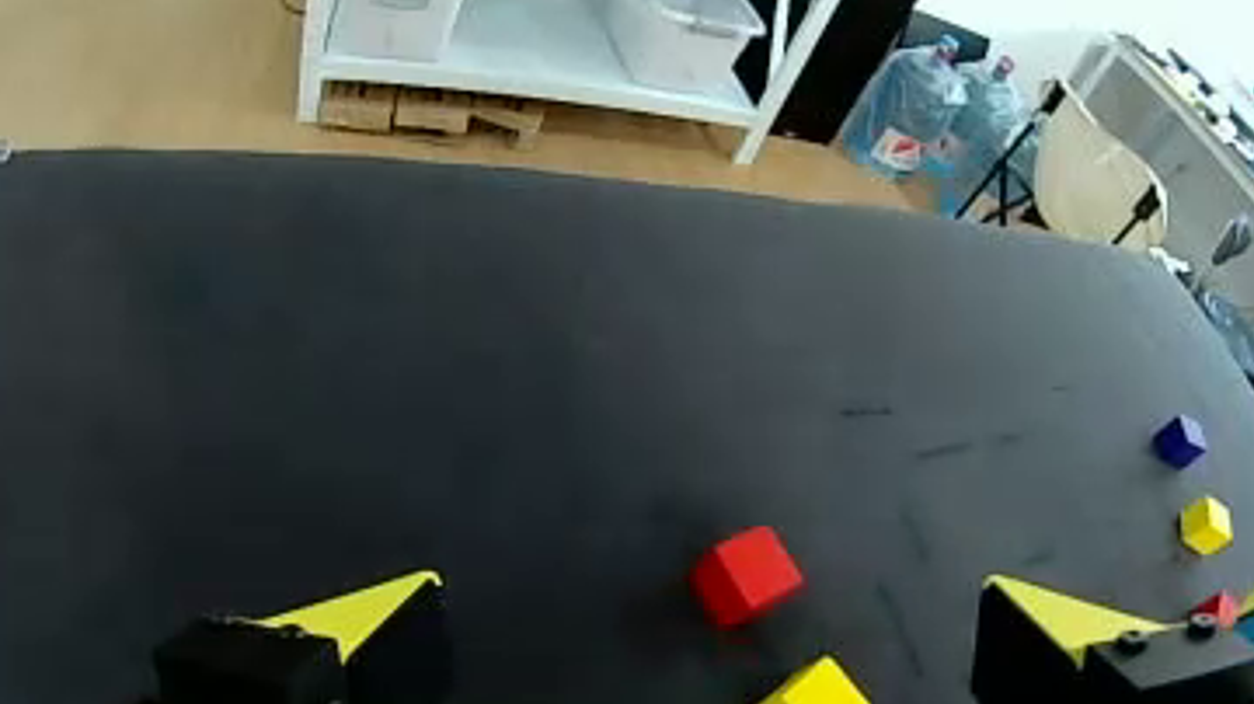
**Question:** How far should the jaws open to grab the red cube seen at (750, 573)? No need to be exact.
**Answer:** Approximately 0.04 m.

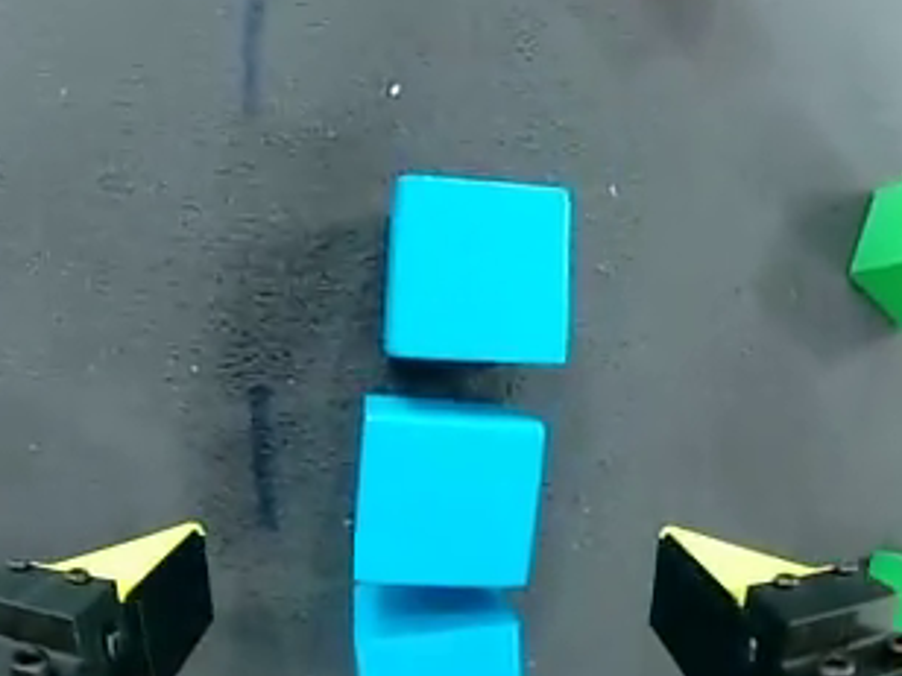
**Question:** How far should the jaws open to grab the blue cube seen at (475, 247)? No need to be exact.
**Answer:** Approximately 0.03 m.

